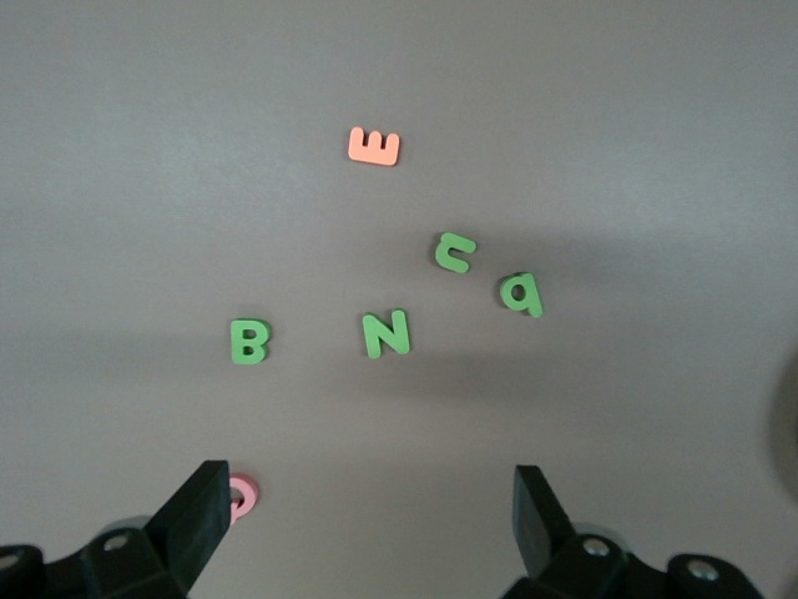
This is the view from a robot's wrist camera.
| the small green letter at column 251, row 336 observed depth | 340 millimetres |
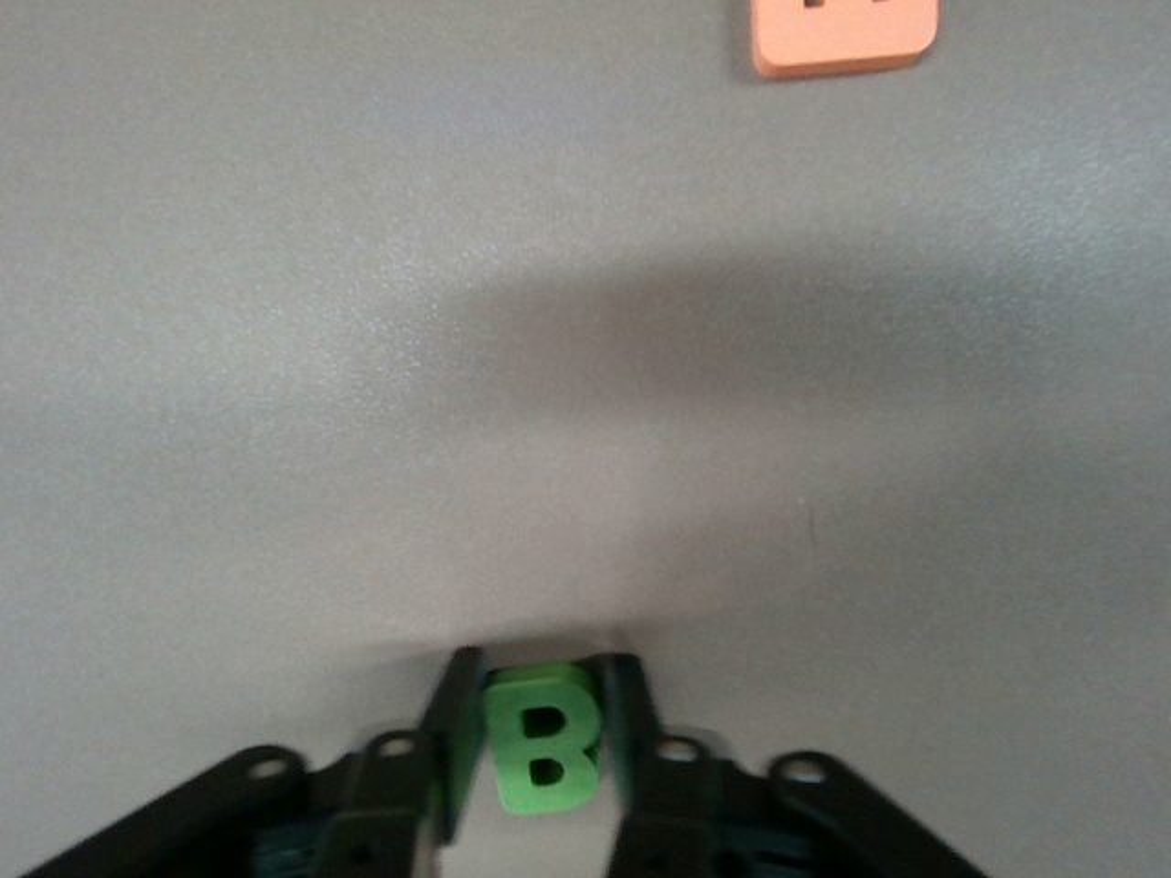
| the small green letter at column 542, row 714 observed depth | 154 millimetres |
